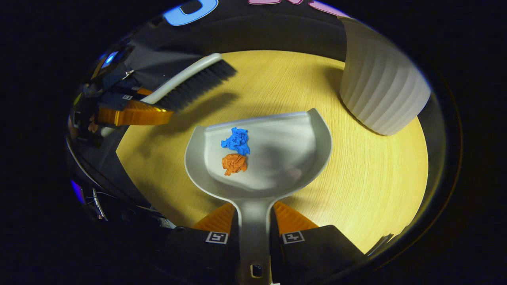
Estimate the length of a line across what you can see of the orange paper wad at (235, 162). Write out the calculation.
True size ≈ 3.5 cm
Endpoints: (222, 166), (246, 160)
Size in the image = sqrt((246 - 222)^2 + (166 - 160)^2) = 25 px
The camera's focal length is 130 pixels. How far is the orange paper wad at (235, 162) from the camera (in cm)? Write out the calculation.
Distance from the camera = focal length * true size / size in the image = 130 * 3.5 / 25 = 18.2 cm
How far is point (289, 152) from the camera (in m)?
0.161
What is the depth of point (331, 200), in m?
0.127
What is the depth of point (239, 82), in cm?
27.7
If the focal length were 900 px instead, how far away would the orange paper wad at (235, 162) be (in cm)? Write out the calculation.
Distance from the camera = focal length * true size / size in the image = 900 * 3.5 / 25 = 126.0 cm
